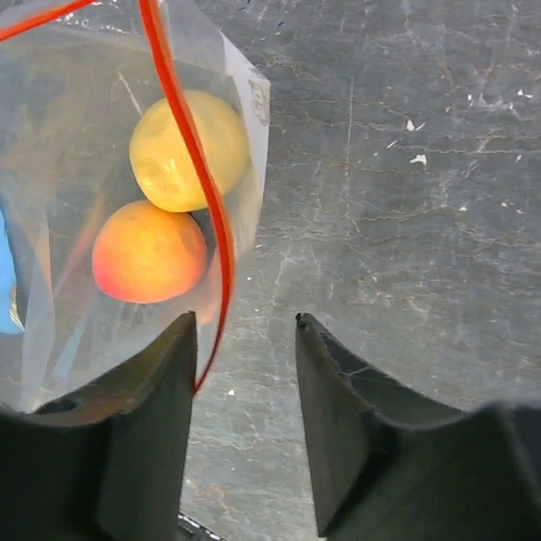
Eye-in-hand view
The side of the gripper that the bag located at (110, 190) is on is the left.
Along the tool axis, the bag located at (110, 190) sits beyond the tool tip by 21.4 centimetres.
